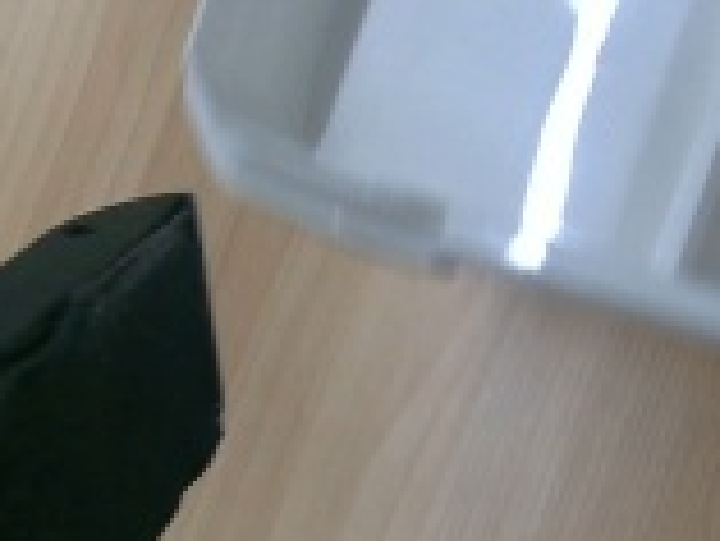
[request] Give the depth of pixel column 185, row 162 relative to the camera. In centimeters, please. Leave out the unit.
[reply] 33.1
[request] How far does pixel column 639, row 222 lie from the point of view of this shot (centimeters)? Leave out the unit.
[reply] 25.4
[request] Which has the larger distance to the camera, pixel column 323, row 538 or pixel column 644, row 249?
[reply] pixel column 323, row 538
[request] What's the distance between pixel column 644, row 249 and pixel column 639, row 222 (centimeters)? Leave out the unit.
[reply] 0.7
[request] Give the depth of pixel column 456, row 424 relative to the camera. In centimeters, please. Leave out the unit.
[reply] 28.5
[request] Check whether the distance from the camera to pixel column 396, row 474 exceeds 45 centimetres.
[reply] no
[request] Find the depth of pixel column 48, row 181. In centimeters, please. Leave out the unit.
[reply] 34.9
